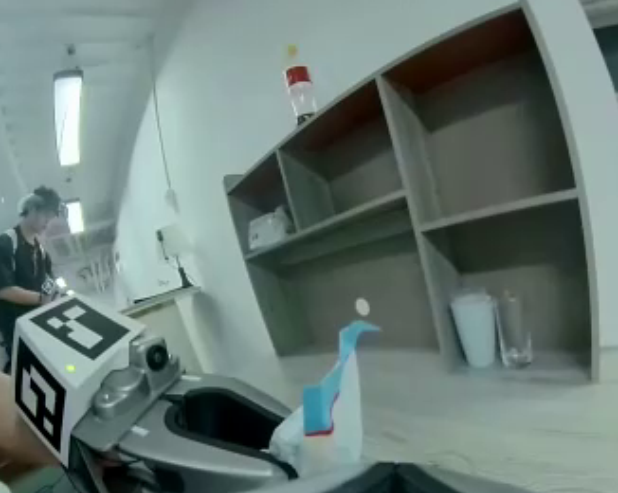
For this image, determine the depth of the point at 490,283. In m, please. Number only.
0.474

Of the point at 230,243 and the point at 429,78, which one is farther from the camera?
point at 230,243

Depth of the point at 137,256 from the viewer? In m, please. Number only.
2.847

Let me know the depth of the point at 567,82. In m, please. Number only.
0.332

